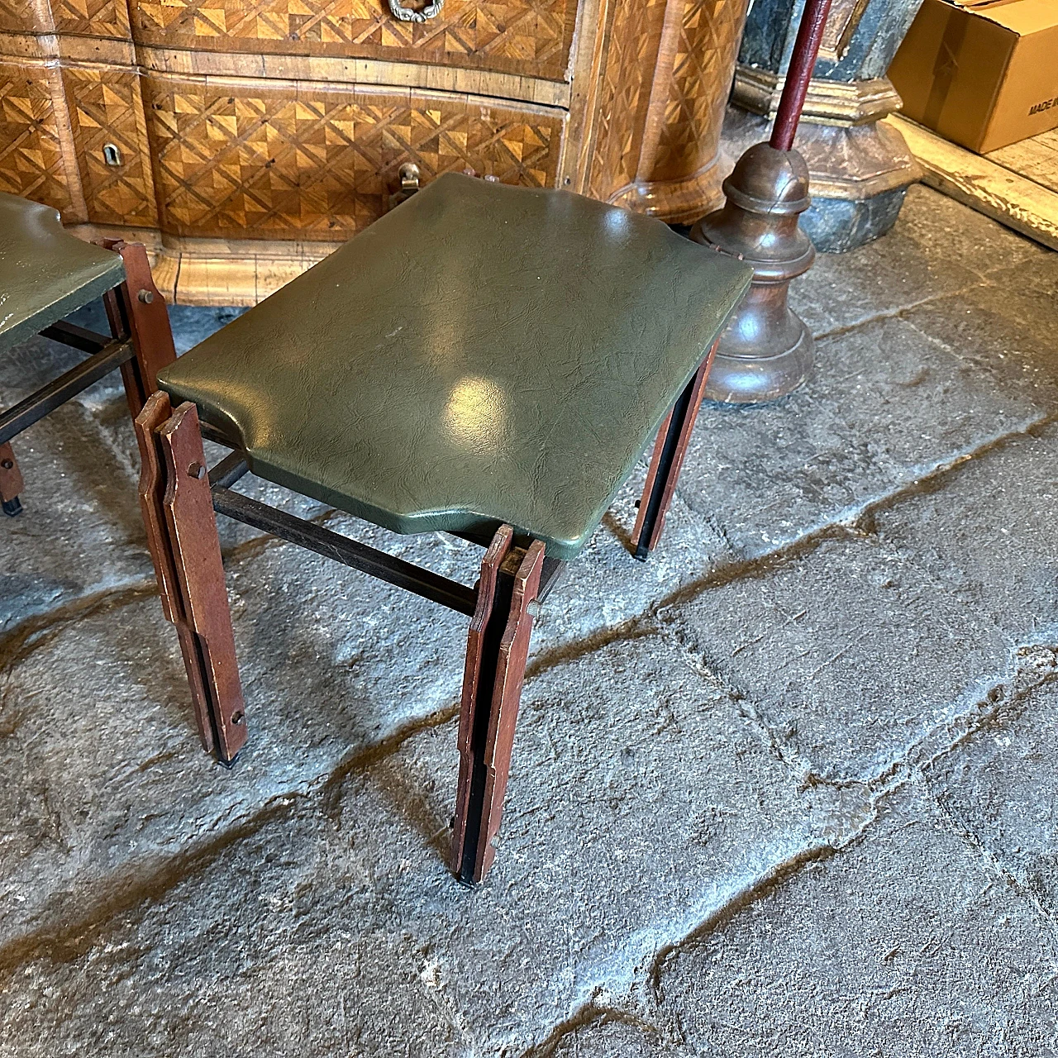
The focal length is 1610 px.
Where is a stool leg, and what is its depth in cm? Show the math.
Pixel: (189, 569)
Endpoints: (158, 395), (227, 763)
Size in pixels = sqrt((227 - 158)^2 + (763 - 395)^2) = 374 px
Real size: about 38.9 cm
Distance = focal length * real size / size in pixels = 1610 * 38.9 / 374 = 167.5 cm
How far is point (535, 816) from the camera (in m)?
1.91
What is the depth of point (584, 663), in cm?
209.9
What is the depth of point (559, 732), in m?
2.00
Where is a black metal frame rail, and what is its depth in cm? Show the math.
Pixel: (343, 545)
Endpoints: (210, 488), (543, 596)
Size in pixels = sqrt((543 - 210)^2 + (596 - 488)^2) = 350 px
Real size: about 36.1 cm
Distance = focal length * real size / size in pixels = 1610 * 36.1 / 350 = 166.1 cm
